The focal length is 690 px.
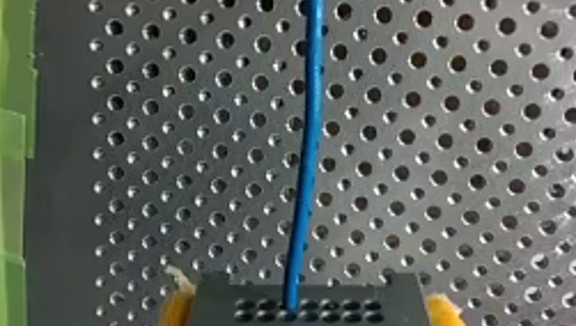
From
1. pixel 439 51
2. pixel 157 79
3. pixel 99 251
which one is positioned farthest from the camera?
pixel 99 251

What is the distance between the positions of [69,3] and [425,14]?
0.186 m

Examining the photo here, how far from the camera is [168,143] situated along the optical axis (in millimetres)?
387

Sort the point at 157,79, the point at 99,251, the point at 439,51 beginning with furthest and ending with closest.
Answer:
the point at 99,251 → the point at 157,79 → the point at 439,51

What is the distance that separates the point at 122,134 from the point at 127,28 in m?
0.058

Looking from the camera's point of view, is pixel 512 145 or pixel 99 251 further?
pixel 99 251

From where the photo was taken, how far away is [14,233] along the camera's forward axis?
417mm

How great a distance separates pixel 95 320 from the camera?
1.393 feet

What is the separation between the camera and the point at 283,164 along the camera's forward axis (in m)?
0.380

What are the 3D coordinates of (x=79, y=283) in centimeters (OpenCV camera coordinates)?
(-12.7, 7.3, 41.9)

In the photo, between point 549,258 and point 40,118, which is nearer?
point 549,258

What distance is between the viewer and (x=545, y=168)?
1.186 ft

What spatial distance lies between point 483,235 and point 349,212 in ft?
0.243

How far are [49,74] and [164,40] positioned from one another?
69 millimetres

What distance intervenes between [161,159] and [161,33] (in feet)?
0.226

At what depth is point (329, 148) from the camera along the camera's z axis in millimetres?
373

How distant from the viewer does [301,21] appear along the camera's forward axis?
14.10 inches

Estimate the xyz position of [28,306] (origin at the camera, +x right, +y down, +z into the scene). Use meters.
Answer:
(-0.161, 0.089, 0.429)

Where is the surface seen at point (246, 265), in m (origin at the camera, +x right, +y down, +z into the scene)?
(-0.024, 0.059, 0.399)

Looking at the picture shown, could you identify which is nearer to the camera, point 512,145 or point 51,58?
point 512,145

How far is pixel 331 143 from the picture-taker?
1.222 feet

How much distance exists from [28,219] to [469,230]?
0.840 ft

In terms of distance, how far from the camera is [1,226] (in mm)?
417
